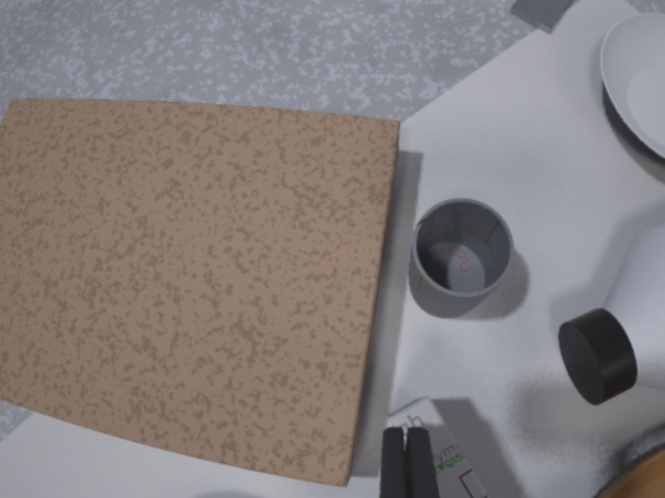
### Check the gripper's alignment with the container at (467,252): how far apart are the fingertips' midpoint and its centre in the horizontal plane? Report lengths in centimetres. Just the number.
5.9

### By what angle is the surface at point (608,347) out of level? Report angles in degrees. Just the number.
8

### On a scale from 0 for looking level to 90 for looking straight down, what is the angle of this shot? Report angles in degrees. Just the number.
72

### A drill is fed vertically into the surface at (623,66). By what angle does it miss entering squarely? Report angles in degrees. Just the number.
40

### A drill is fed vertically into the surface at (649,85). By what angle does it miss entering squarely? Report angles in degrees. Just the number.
0

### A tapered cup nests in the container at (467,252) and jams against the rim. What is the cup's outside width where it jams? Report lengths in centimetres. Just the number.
2.9

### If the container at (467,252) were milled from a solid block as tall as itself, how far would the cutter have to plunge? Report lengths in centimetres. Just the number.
3.9

